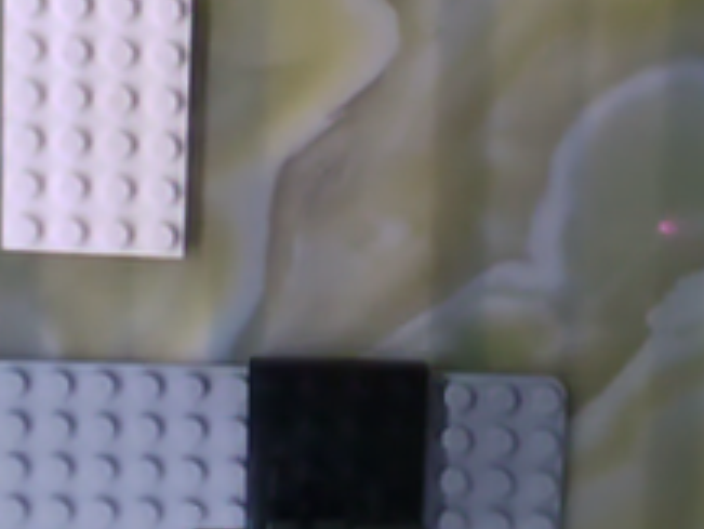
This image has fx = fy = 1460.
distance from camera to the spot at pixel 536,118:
256 mm.
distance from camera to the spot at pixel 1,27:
251 mm.
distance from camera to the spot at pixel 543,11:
251 mm.
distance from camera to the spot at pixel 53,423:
266 mm.
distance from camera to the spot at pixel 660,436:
272 mm.
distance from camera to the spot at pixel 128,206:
255 mm.
